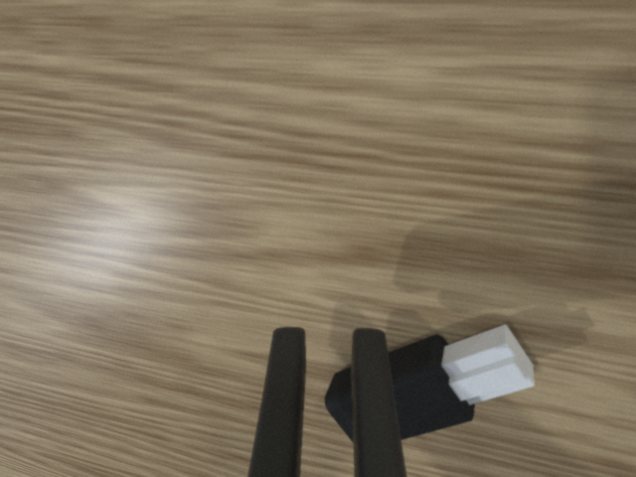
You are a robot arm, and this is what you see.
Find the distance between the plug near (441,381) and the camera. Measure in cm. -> 10.9 cm.
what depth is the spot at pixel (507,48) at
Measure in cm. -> 8.9 cm.
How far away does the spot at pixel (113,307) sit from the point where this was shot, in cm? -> 15.0 cm.
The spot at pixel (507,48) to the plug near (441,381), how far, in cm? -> 6.6 cm.
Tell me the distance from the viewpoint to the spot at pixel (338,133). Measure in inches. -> 4.2 in.
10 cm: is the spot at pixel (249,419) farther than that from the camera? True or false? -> True.
